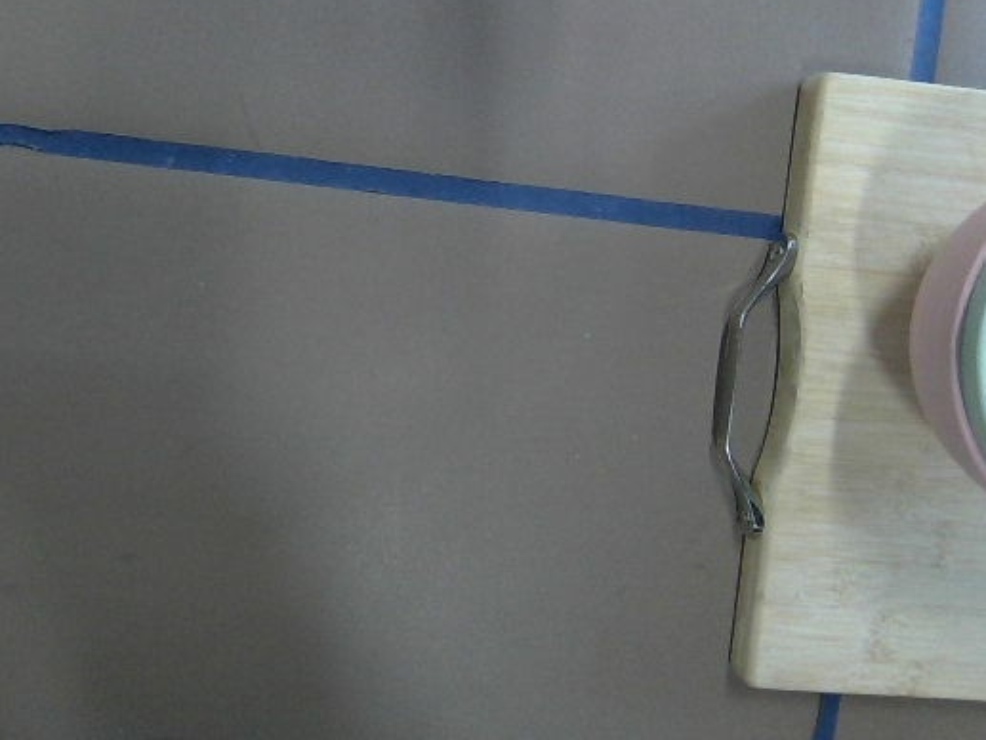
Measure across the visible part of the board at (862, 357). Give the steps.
Real size ≈ 23.9 cm
Edges: (862, 77), (862, 693)
Apparent size = 693 - 77 = 616 px
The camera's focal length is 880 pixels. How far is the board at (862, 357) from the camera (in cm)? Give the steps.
Distance from the camera = focal length × real size / apparent size = 880 × 23.9 / 616 = 34.1 cm
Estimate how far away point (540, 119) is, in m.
0.339
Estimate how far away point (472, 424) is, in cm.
34.3
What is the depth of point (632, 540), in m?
0.350
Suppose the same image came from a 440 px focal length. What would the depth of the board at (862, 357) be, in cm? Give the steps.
Distance from the camera = focal length × real size / apparent size = 440 × 23.9 / 616 = 17.1 cm
